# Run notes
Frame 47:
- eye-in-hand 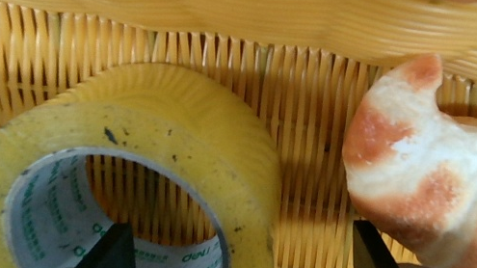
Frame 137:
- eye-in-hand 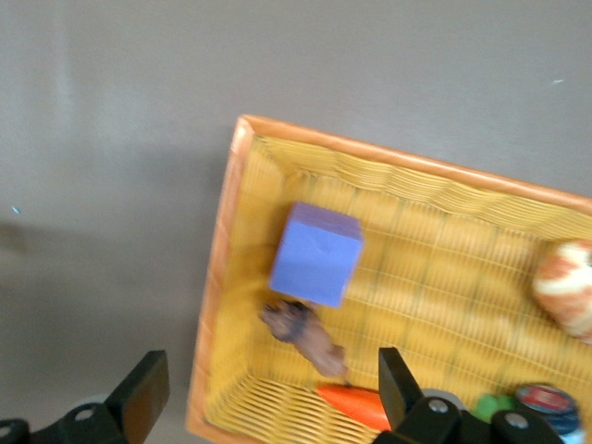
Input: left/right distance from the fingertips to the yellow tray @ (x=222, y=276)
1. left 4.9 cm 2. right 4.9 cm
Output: 1.
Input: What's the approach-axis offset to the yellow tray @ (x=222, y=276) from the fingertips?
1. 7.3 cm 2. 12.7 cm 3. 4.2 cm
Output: 2.
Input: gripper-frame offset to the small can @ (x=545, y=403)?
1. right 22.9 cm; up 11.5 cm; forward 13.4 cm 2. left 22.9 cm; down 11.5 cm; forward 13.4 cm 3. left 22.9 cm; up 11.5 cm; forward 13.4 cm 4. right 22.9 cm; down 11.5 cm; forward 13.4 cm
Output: 4.
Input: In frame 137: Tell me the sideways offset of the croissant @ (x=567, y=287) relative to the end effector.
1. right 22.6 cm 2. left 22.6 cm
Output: 1.
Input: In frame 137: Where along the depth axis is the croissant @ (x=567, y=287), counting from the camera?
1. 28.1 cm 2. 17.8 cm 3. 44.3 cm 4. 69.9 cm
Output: 1.
